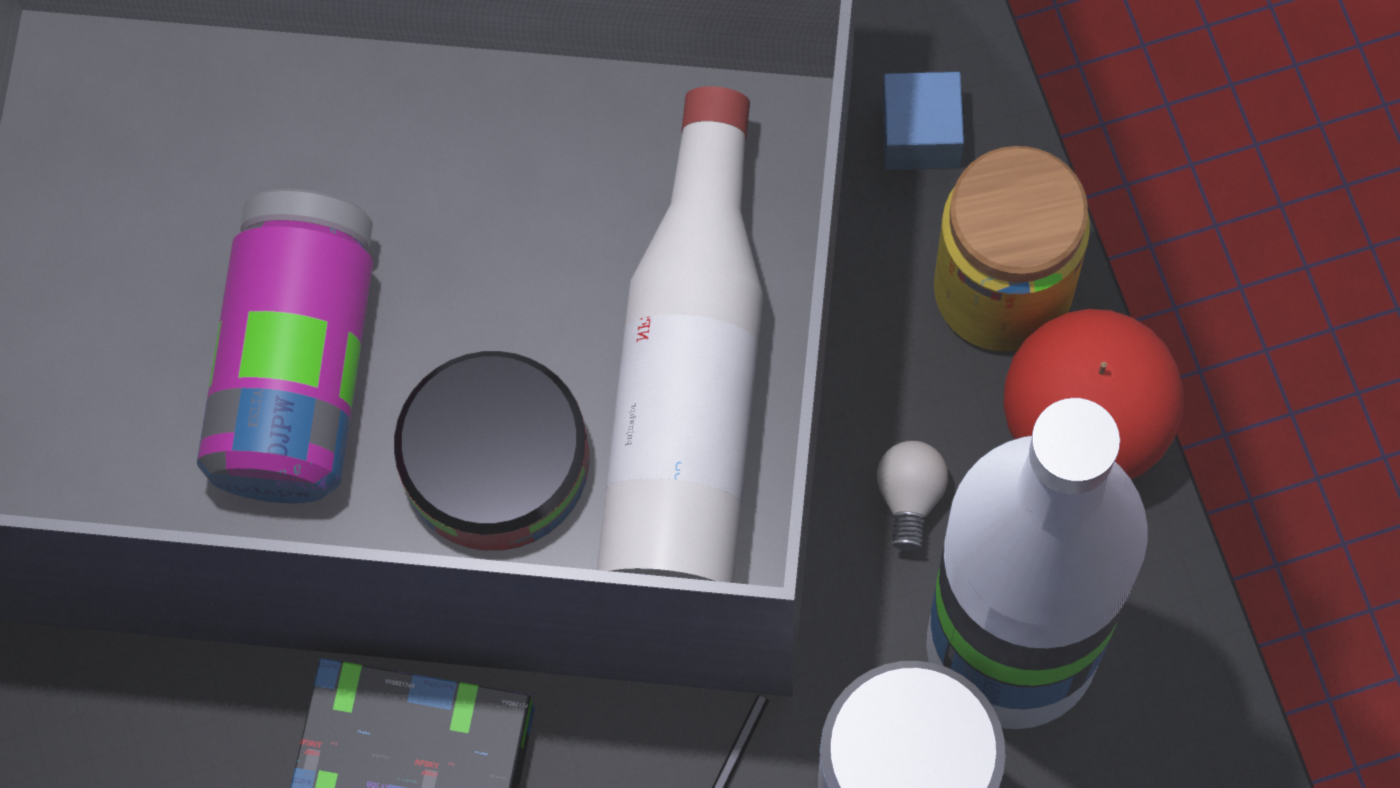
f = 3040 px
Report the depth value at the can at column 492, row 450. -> 1.34 m
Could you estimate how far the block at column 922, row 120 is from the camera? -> 1.39 m
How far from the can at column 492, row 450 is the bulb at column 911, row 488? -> 0.18 m
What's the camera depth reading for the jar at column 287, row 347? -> 1.32 m
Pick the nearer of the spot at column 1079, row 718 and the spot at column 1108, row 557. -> the spot at column 1108, row 557
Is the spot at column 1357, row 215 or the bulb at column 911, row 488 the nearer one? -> the bulb at column 911, row 488
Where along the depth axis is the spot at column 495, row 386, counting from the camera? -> 1.35 m
